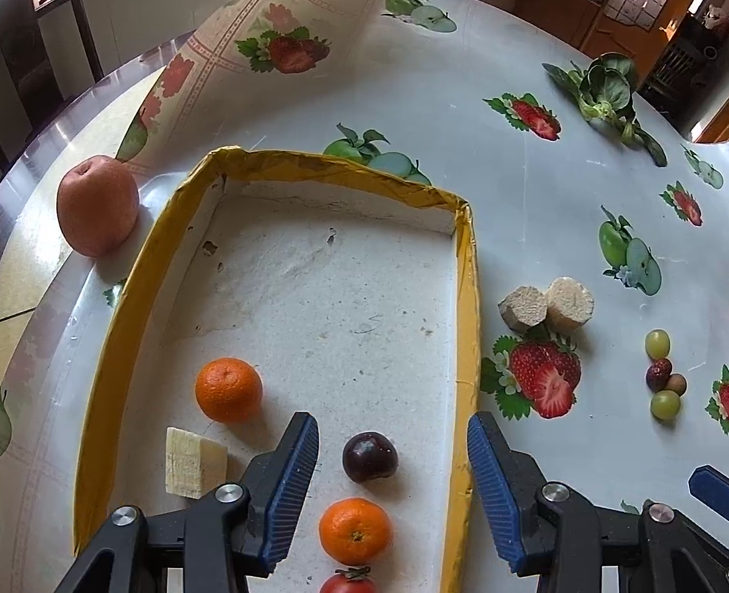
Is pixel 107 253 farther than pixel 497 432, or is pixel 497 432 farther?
pixel 107 253

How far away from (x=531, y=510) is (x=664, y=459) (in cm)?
25.4

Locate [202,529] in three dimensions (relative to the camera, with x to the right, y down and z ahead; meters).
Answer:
(-0.035, 0.048, 0.062)

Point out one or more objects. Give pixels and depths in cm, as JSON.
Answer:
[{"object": "orange", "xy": [228, 390], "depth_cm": 17.1}, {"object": "pale cut chunk", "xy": [193, 463], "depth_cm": 15.2}, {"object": "tray", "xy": [112, 344], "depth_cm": 16.0}, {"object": "apple", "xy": [97, 204], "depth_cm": 20.3}, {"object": "dark cherry", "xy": [370, 456], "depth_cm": 17.3}]

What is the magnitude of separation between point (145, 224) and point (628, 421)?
399 mm

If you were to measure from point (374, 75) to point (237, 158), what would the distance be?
0.174 m

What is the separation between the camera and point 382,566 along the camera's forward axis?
0.528 ft

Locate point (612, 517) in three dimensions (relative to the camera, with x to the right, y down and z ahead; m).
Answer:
(0.057, 0.050, 0.061)

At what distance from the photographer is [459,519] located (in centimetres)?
15.3

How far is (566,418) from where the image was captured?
217mm

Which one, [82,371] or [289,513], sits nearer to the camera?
[289,513]

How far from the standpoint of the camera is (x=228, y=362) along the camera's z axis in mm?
182

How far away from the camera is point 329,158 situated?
243 mm

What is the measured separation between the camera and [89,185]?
0.646 feet

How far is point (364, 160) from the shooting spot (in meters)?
0.288

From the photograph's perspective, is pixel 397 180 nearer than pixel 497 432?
No

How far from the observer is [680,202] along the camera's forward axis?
0.344m

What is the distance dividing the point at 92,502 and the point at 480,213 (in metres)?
0.323
